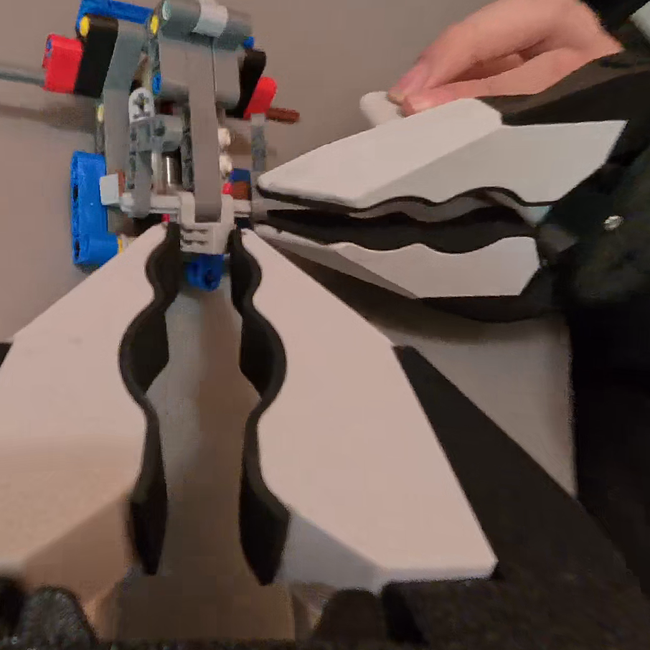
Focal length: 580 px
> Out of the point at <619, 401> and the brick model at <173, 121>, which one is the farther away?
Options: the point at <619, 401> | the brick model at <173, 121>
the point at <619, 401>
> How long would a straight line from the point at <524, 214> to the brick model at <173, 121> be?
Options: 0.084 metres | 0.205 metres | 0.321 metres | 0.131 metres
0.131 metres
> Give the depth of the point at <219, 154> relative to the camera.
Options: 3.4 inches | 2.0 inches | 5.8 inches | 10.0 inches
5.8 inches
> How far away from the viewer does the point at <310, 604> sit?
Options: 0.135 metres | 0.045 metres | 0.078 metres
0.078 metres
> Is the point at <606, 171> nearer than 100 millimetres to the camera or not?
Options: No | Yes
No
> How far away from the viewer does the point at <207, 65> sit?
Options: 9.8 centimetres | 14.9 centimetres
14.9 centimetres
